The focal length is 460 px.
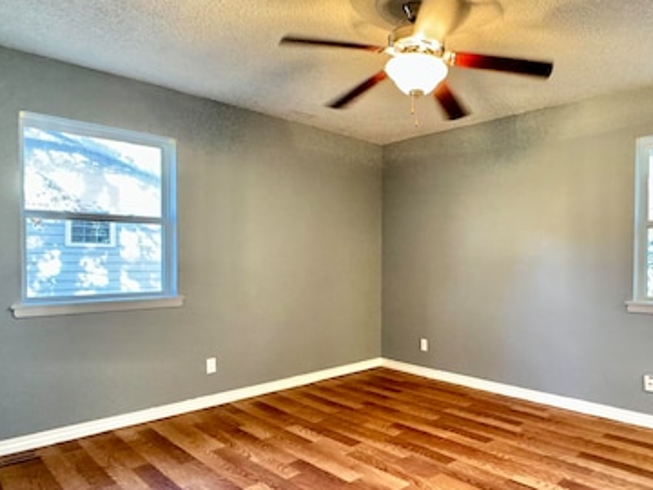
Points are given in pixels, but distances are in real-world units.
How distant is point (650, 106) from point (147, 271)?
12.8 ft

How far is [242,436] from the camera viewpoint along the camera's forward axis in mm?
3284

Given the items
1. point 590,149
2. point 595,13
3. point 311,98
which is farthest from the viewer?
point 311,98

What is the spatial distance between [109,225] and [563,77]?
334 cm

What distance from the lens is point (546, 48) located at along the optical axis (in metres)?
2.59

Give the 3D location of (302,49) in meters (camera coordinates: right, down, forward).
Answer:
(-0.10, -1.17, 2.98)

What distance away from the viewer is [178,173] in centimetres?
392

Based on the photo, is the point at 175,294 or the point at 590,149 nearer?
the point at 590,149

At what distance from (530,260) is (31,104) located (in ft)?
12.0

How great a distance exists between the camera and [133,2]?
266cm

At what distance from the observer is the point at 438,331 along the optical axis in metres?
4.49

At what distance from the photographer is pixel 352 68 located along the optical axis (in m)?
3.20

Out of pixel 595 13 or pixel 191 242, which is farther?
pixel 191 242

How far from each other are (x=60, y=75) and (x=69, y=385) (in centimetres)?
203

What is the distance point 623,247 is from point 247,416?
3.12 meters

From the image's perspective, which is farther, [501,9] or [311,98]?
[311,98]

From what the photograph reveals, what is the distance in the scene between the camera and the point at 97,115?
3639mm

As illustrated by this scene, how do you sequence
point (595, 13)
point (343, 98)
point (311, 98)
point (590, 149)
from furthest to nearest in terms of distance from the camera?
point (311, 98) > point (590, 149) > point (343, 98) > point (595, 13)

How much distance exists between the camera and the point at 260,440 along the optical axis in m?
3.19

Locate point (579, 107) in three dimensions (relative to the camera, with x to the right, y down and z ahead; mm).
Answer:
(2005, -1085, 3370)

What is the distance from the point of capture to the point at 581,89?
10.4 feet

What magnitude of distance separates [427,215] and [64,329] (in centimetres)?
308

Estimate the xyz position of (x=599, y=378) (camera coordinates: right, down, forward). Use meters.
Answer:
(2.11, 1.03, 3.16)
